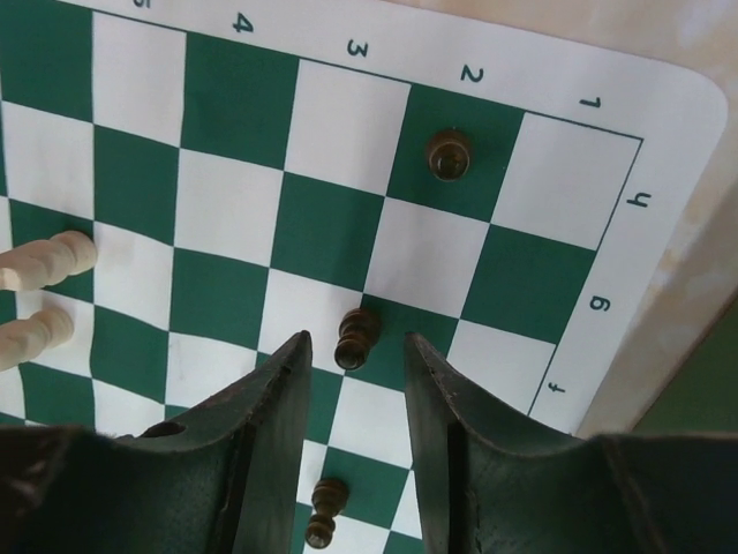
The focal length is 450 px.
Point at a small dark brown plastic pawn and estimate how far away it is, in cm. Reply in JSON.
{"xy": [360, 328], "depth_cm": 16.0}
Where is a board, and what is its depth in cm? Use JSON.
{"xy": [232, 144], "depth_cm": 15.8}
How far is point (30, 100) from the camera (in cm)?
16.3
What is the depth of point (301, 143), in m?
0.154
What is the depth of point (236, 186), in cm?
16.3
